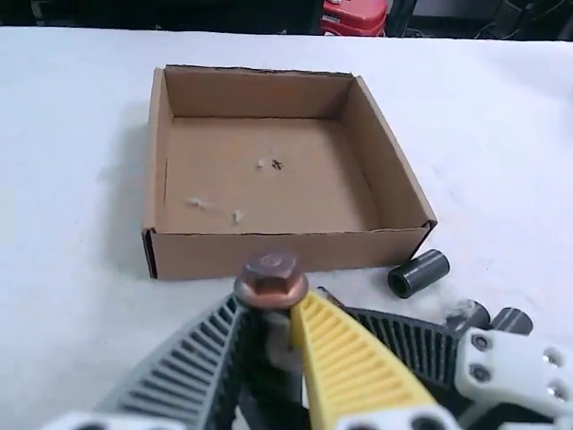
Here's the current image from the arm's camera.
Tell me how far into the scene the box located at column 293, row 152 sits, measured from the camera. Its depth is about 11.3 in.
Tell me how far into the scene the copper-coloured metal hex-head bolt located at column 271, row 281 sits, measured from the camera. Its depth is about 4.2 in.
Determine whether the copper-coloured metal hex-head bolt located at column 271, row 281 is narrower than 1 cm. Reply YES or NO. NO
